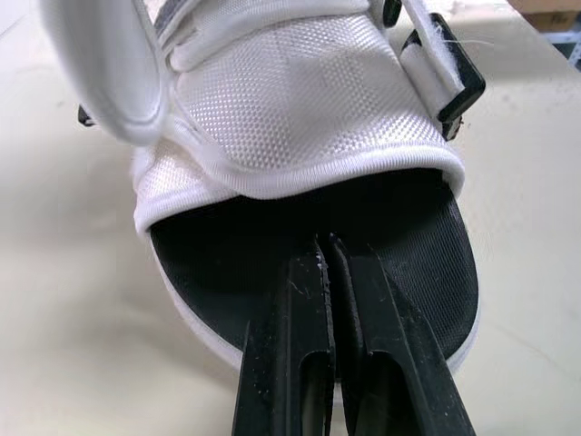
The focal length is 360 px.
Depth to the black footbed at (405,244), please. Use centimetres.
10.4 centimetres
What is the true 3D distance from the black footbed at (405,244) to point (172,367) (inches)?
3.0 inches
